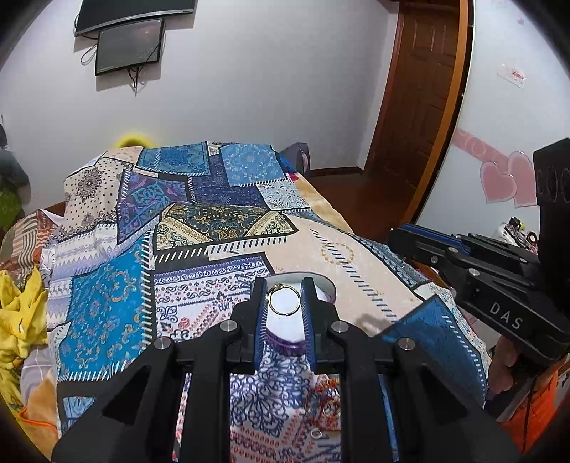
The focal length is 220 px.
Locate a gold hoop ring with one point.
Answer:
(284, 300)

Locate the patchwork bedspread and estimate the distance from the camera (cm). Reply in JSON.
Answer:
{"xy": [200, 249], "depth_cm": 30.6}

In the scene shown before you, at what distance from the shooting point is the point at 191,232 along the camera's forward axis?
323 millimetres

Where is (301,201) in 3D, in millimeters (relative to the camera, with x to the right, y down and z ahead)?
(49, -87, 655)

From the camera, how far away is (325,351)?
0.07 metres

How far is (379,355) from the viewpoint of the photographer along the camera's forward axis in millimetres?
63

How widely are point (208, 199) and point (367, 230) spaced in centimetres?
123.5

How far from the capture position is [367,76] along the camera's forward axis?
59.61 inches

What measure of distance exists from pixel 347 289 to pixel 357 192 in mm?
1813

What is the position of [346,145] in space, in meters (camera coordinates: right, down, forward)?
(0.594, -0.812, 1.954)

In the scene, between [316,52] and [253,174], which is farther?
[316,52]

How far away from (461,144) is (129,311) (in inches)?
52.39

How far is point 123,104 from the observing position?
84.3cm

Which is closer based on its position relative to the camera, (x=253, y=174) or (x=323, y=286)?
(x=323, y=286)

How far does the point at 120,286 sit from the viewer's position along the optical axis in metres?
0.22

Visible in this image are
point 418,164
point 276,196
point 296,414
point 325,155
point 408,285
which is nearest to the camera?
point 296,414

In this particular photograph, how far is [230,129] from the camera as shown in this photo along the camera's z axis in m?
1.33

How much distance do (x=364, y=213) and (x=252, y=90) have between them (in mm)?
1252

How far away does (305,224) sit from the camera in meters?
0.40

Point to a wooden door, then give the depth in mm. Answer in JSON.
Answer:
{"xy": [420, 89], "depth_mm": 1278}
